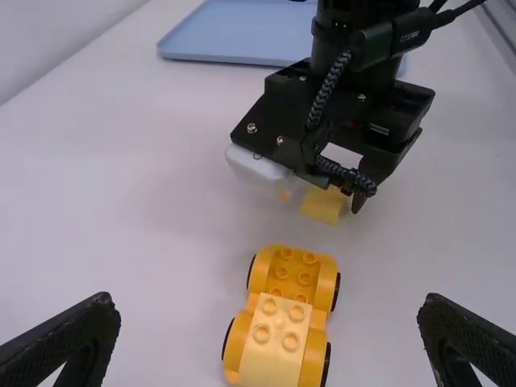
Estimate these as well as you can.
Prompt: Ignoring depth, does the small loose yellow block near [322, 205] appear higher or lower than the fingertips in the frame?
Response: Higher

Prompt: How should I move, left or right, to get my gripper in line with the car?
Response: Right

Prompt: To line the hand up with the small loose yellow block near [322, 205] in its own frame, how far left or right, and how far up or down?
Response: Right: 47 mm / down: 49 mm

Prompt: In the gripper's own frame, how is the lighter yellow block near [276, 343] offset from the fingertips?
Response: Right: 6 mm / down: 73 mm / forward: 47 mm

